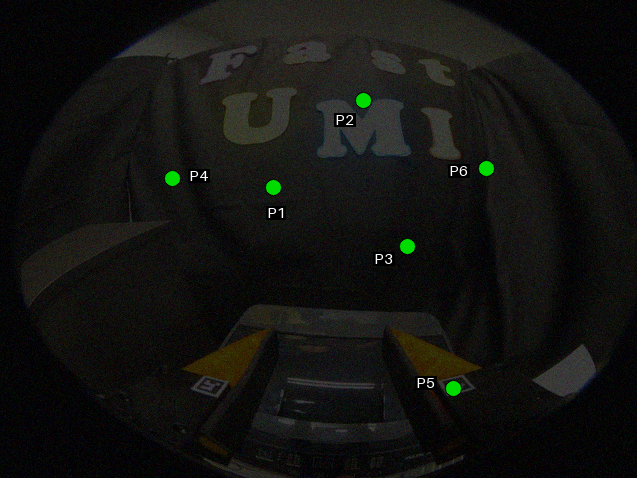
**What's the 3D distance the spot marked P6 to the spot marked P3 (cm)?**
53.0 cm

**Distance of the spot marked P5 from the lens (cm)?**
5.3 cm

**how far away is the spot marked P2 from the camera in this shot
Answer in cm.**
69.9 cm

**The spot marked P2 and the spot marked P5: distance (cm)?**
97.3 cm

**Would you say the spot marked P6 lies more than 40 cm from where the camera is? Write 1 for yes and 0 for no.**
1

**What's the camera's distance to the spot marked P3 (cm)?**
83.1 cm

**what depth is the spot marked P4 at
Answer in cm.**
74.8 cm

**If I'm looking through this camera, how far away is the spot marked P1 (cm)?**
79.6 cm

